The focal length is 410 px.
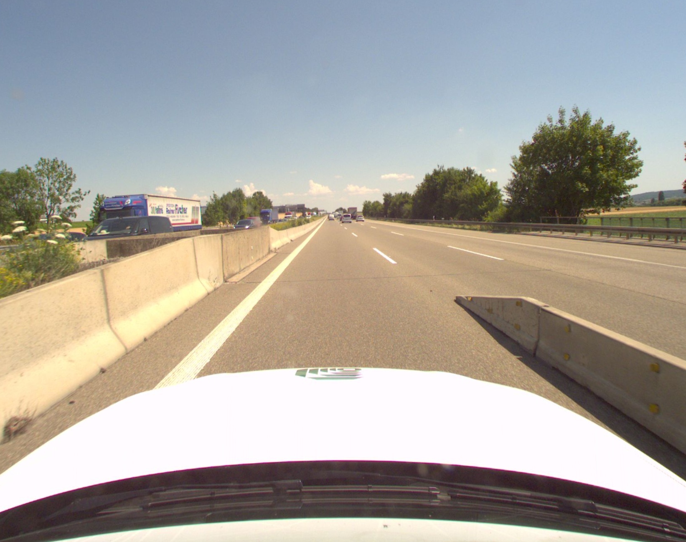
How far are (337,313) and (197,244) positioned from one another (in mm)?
3481

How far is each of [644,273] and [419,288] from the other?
6.06 m

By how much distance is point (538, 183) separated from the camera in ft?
111

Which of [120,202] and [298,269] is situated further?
[120,202]

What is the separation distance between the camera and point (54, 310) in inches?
143

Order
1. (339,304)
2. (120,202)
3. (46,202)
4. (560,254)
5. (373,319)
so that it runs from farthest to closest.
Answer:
(46,202)
(120,202)
(560,254)
(339,304)
(373,319)

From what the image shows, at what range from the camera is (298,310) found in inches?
266

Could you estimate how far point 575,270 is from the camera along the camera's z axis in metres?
11.1

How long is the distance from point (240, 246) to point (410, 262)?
5.59 metres

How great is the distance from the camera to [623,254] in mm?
15169

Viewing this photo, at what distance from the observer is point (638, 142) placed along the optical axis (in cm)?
2847

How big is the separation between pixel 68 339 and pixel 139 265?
5.79 feet

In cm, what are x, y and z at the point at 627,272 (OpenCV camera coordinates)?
(709, -3, 1064)

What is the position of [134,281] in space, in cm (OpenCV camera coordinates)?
(-276, 13, 526)

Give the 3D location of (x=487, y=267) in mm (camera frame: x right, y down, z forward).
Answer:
(4131, -166, 12045)

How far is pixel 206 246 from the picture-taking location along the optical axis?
848 cm

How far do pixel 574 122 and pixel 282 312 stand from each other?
2982cm

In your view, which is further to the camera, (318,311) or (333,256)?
(333,256)

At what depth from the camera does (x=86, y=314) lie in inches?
162

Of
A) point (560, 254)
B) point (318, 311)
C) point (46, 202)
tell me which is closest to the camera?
point (318, 311)

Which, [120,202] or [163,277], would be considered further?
[120,202]

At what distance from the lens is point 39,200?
1383 inches

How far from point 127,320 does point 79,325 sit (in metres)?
0.96
